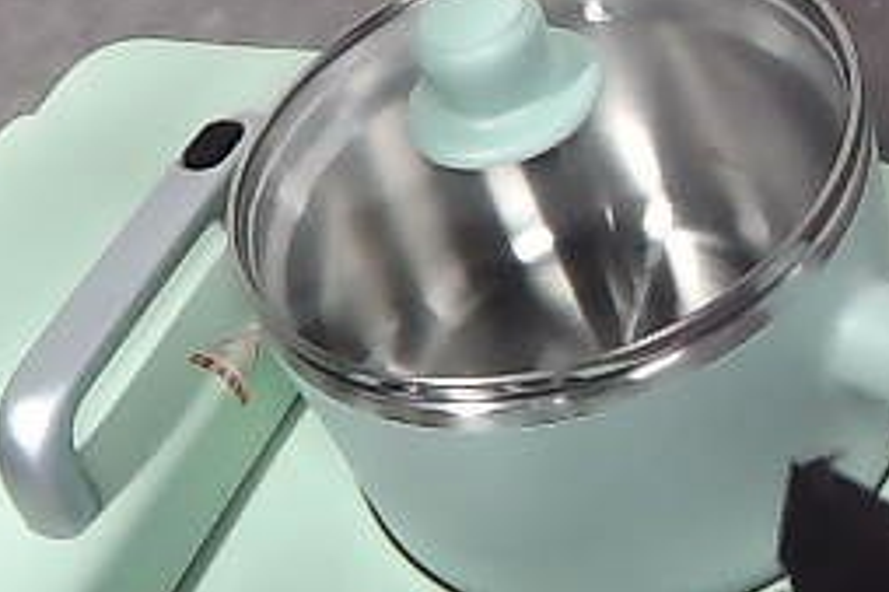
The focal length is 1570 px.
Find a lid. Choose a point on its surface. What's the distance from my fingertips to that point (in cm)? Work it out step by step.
Where the fingertips would meet: pixel (225, 521), depth ≈ 12.3 cm
Lid: pixel (540, 183), depth ≈ 37.2 cm
Forward = object depth - fingertip depth = 37.2 - 12.3 = 24.9 cm
Right of the fingertips ≈ 7.6 cm
Down from the fingertips ≈ -2.0 cm
Distance = √(forward² + right² + down²) = √(24.9² + 7.6² + (-2.0)²) = 26.1 cm
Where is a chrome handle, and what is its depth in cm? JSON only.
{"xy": [33, 443], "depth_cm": 42.4}
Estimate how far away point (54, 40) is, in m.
0.816
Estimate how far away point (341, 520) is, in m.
0.444
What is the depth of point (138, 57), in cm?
59.8
